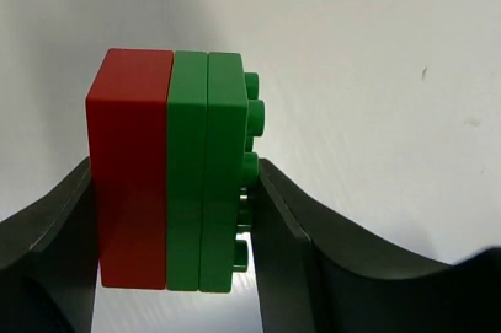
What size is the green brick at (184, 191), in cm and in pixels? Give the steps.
True size: about 6.9 cm
Endpoints: (182, 290), (188, 52)
Size in the image = sqrt((188 - 182)^2 + (290 - 52)^2) = 238 px
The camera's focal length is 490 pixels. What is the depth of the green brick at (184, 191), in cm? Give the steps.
Distance from the camera = focal length * true size / size in the image = 490 * 6.9 / 238 = 14.2 cm
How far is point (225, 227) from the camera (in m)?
0.129
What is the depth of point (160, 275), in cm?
13.8
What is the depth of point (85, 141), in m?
0.258
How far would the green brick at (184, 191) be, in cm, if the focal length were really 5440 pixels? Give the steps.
Distance from the camera = focal length * true size / size in the image = 5440 * 6.9 / 238 = 157.7 cm
